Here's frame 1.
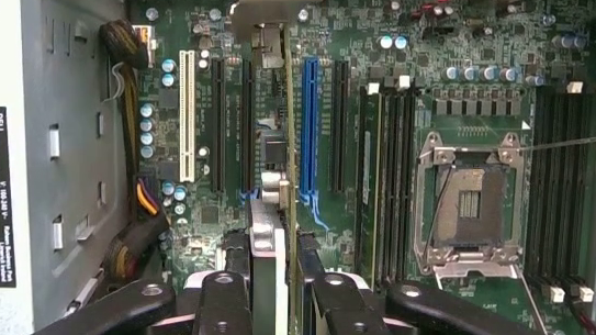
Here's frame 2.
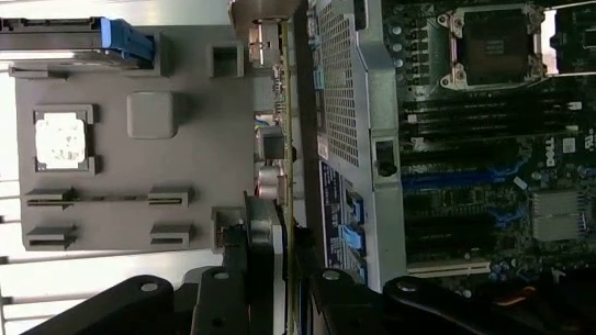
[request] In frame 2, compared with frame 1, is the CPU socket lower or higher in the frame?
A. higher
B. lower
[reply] A.
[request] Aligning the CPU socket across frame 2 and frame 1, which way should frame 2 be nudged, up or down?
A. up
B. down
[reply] B.
